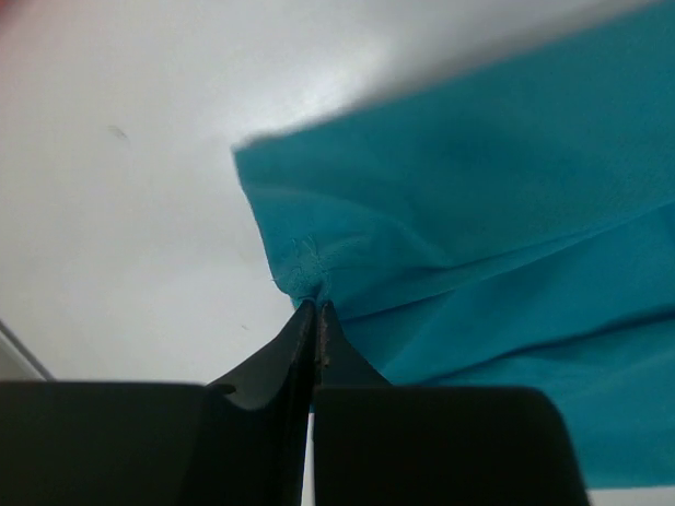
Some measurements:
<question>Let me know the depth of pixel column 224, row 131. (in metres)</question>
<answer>The depth is 0.193 metres.</answer>
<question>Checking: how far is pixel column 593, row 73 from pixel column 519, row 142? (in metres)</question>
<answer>Close to 0.033 metres.</answer>
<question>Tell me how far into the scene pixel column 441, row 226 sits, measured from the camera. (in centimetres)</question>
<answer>It's roughly 18.2 centimetres from the lens.</answer>
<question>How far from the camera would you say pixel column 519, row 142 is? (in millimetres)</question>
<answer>The camera is 168 millimetres from pixel column 519, row 142.</answer>
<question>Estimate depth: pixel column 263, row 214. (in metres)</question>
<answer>I'd say 0.196 metres.</answer>
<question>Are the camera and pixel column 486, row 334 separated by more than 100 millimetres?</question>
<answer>Yes</answer>
